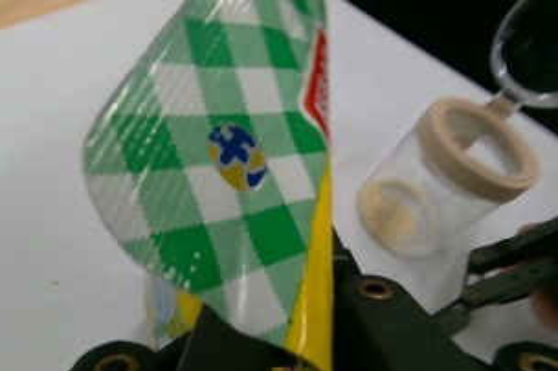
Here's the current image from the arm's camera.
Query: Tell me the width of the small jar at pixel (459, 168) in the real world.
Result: approximately 73 millimetres
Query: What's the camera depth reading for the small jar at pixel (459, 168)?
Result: approximately 239 millimetres
